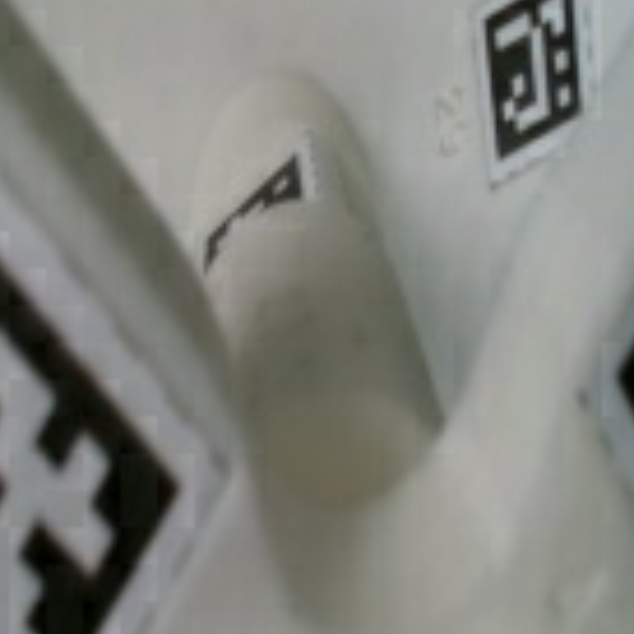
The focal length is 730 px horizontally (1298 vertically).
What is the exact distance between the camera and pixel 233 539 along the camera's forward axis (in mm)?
48

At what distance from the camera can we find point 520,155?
16.8 centimetres

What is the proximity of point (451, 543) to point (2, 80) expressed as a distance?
0.038 metres

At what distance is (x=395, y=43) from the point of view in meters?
0.163

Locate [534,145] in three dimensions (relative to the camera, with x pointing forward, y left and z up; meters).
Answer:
(0.168, -0.048, 0.021)

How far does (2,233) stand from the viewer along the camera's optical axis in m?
0.040

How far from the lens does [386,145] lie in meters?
0.167

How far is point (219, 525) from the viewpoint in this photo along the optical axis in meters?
0.048

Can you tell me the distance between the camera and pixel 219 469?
4.7 cm

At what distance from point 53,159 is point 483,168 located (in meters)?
0.139

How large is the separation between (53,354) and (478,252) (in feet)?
0.461

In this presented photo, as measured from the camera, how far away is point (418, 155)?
6.60 inches

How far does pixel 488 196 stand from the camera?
17.0 centimetres

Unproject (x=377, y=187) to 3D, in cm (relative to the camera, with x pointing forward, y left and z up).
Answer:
(16.9, -1.4, 1.7)

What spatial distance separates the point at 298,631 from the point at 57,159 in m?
0.025

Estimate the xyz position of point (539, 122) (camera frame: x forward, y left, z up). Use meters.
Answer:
(0.167, -0.049, 0.024)
